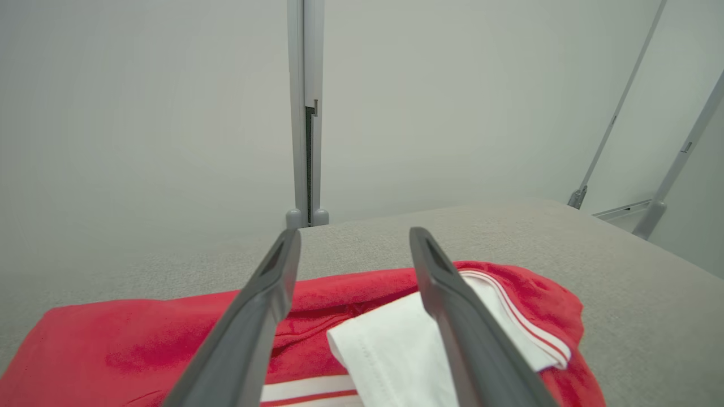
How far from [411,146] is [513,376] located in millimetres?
697

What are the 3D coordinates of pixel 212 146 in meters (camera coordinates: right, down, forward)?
(-0.303, -0.142, 0.558)

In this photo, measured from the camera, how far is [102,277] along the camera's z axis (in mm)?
285

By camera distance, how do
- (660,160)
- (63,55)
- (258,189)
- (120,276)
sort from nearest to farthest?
(120,276) < (63,55) < (258,189) < (660,160)

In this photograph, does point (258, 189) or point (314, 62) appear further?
point (258, 189)

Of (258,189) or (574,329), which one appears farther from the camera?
(258,189)

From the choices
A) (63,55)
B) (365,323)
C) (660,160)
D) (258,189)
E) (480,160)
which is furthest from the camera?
(660,160)

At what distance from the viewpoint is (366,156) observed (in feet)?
2.232

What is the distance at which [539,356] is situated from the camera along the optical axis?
0.495 ft

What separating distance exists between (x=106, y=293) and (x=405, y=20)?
65.8cm

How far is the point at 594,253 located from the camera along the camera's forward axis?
390mm

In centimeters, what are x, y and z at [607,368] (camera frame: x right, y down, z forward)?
(21.1, 13.1, 22.6)

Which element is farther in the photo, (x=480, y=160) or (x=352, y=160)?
(x=480, y=160)

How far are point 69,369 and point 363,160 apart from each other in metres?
0.599

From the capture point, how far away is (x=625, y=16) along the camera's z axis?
73.7 cm

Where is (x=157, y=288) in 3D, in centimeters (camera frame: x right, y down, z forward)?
(-20.5, 7.3, 27.3)

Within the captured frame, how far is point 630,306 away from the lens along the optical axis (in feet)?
0.967

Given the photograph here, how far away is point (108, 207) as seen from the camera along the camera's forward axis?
53.7 cm

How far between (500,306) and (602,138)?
3.862 ft

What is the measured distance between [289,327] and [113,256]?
0.624m

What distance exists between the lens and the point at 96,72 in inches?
17.10

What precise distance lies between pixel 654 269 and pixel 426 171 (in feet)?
1.650

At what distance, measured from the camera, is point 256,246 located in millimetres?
354
